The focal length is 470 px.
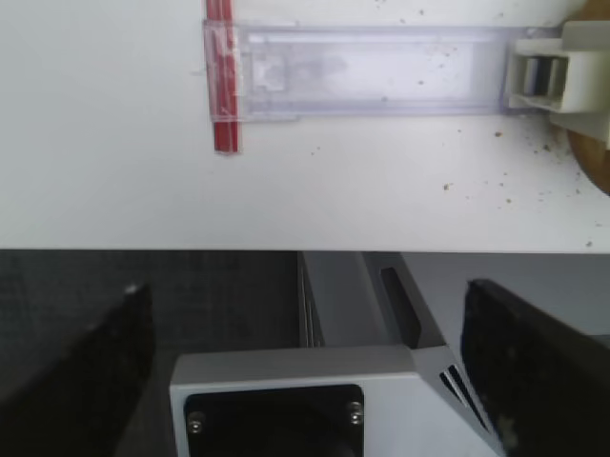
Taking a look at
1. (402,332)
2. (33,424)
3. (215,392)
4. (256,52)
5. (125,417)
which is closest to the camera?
(33,424)

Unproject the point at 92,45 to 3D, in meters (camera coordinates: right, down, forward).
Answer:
(-0.086, -0.065, 0.189)

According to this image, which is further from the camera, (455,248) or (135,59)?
(455,248)

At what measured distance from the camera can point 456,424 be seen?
25.2 centimetres

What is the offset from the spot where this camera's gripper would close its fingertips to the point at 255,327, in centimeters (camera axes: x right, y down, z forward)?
(-12.1, 26.0, 99.8)

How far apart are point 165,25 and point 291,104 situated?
0.058 m

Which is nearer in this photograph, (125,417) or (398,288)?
(125,417)

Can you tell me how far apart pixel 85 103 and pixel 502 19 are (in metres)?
0.175

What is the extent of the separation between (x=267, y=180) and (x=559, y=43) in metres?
0.130

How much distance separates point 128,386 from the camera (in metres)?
0.102

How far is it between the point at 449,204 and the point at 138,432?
4.411 ft

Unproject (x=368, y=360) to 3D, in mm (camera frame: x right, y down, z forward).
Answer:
(30, 75, 228)

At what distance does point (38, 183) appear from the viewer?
208 millimetres

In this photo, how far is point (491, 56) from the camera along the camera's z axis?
0.194m

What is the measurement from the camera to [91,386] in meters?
0.086

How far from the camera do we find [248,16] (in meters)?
0.187

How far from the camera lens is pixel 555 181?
8.42 inches

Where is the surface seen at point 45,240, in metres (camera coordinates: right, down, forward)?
(-0.120, 0.016, 0.217)

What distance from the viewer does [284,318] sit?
3.644 feet

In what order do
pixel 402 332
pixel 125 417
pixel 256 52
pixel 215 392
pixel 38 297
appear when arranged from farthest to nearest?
pixel 38 297 → pixel 402 332 → pixel 215 392 → pixel 256 52 → pixel 125 417

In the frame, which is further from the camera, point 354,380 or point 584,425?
point 354,380

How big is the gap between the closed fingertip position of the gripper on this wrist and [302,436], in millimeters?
97

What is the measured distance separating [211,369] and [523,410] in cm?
16.1

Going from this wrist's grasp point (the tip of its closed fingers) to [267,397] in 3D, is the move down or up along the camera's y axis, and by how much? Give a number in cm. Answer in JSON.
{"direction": "down", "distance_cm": 5.9}

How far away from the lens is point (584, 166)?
0.179 metres

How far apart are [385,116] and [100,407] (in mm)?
154

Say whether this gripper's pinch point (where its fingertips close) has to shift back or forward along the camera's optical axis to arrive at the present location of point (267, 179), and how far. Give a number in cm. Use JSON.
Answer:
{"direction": "forward", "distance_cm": 8.9}
